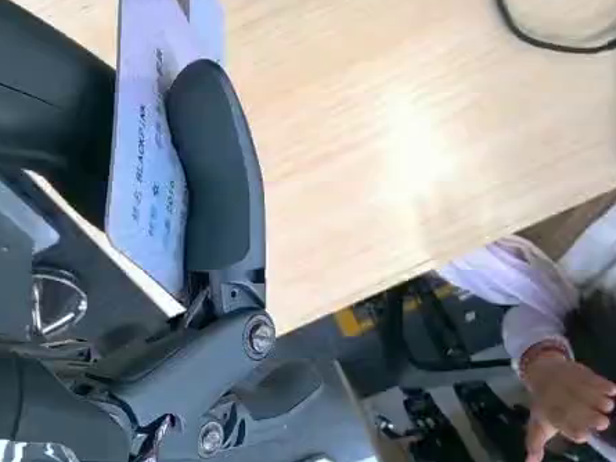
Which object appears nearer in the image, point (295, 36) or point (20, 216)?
point (295, 36)

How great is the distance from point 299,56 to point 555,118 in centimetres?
23.5

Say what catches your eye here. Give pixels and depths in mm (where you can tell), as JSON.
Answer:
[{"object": "table", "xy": [414, 101], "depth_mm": 420}, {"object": "card", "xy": [155, 101]}]

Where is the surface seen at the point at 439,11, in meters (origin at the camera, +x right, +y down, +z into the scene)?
(0.074, -0.128, 0.366)

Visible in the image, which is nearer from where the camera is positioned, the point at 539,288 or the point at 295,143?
the point at 295,143

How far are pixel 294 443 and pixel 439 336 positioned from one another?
1251mm

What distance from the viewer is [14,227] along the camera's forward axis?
1.289 meters

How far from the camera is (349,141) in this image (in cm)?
42.6

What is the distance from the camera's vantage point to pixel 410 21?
36.4cm

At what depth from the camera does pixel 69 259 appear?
145.7 centimetres

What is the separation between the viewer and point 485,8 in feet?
1.242

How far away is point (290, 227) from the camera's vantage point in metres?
0.476

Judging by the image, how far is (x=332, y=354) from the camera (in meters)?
2.360

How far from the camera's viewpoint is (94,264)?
1.504 m

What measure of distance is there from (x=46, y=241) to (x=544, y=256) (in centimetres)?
104.7

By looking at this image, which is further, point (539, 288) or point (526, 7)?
point (539, 288)

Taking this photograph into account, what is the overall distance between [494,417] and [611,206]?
3.820ft

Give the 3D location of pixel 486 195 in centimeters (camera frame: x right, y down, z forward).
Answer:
(14.6, -3.0, 53.7)
